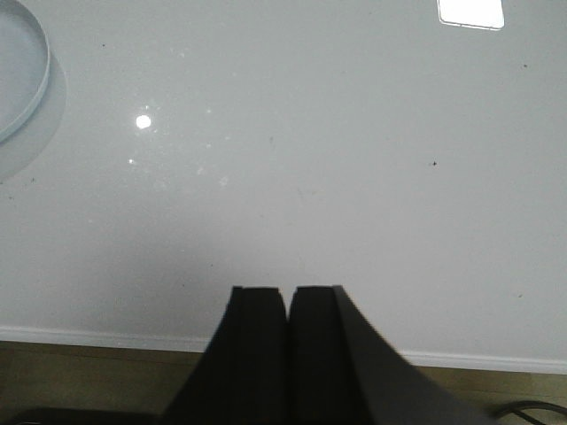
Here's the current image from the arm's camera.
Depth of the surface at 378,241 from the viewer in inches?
14.5in.
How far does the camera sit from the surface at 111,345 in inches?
12.5in.
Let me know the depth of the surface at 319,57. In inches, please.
17.2in.
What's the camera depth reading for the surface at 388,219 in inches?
14.8in.
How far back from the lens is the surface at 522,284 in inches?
14.4in.
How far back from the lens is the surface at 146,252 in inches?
13.6in.
